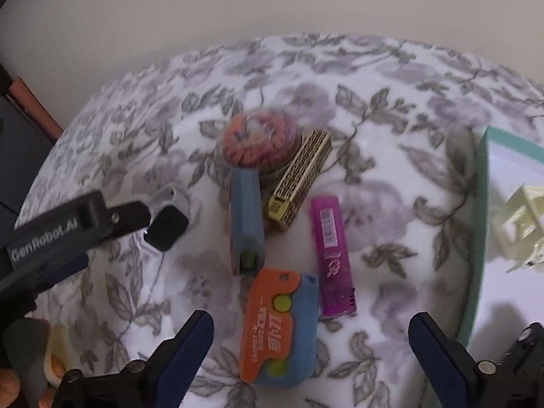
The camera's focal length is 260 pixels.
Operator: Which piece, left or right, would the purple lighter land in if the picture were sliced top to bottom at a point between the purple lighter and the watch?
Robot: Right
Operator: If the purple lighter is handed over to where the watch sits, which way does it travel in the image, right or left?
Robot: Left
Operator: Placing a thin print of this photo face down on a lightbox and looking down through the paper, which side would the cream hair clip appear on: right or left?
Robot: Left
